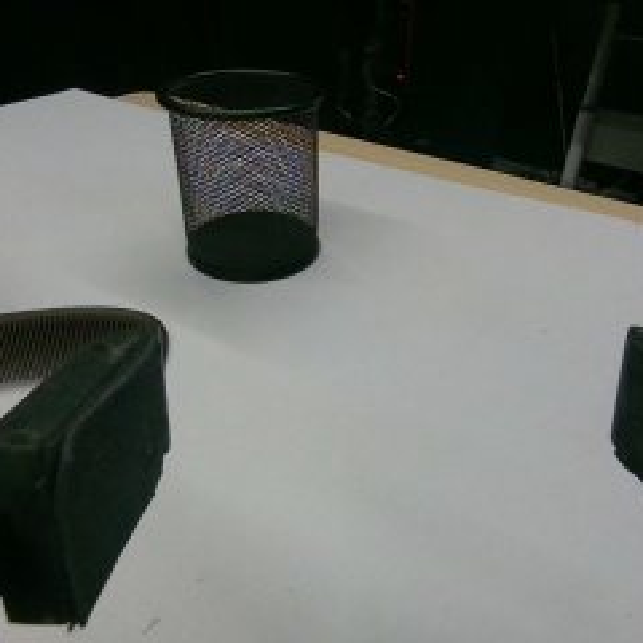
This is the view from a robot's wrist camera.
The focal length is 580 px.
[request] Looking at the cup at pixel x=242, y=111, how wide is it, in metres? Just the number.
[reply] 0.075
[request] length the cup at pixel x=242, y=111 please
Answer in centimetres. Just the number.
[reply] 12.2
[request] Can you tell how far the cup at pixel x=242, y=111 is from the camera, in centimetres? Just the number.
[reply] 27.4
